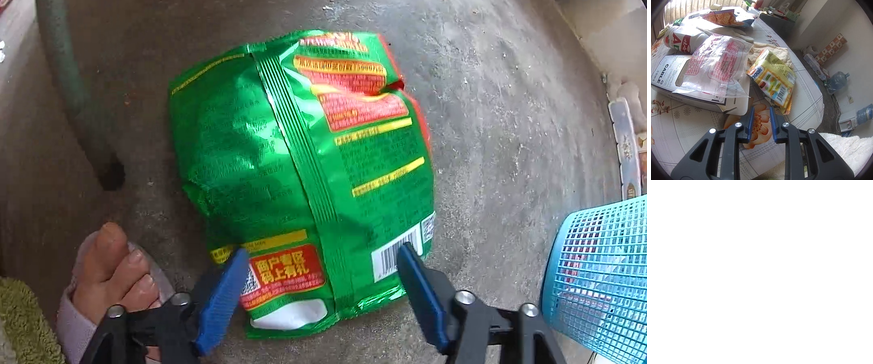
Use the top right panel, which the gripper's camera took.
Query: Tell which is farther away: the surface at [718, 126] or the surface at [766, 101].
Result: surface at [766, 101]
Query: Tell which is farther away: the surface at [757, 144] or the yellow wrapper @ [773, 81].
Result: yellow wrapper @ [773, 81]
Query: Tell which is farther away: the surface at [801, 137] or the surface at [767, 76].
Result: surface at [767, 76]
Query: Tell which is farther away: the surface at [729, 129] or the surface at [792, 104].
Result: surface at [792, 104]
